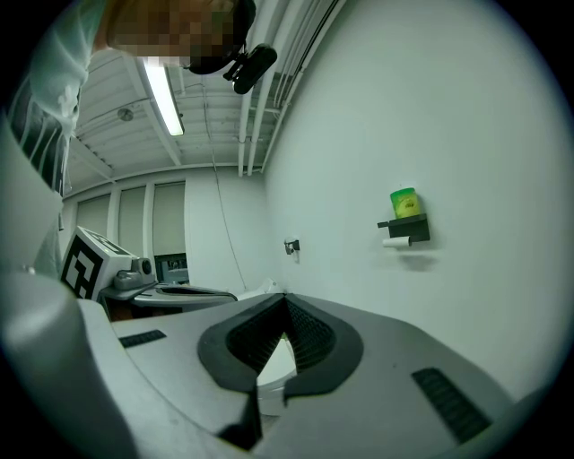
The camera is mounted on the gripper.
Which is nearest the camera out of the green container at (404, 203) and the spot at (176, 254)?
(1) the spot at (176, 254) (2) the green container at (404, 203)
(2) the green container at (404, 203)

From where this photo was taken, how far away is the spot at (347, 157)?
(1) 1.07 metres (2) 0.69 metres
(2) 0.69 metres

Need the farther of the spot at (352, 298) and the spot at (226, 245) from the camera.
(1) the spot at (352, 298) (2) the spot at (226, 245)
(2) the spot at (226, 245)

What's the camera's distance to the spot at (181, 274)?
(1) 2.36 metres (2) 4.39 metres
(1) 2.36 metres

